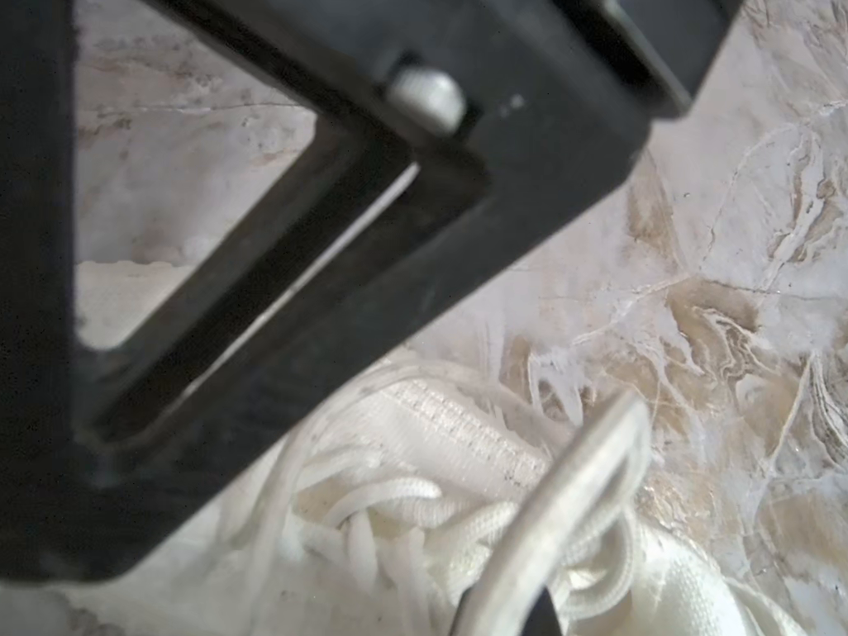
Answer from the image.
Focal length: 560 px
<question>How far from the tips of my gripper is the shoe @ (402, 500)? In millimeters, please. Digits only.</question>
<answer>39</answer>
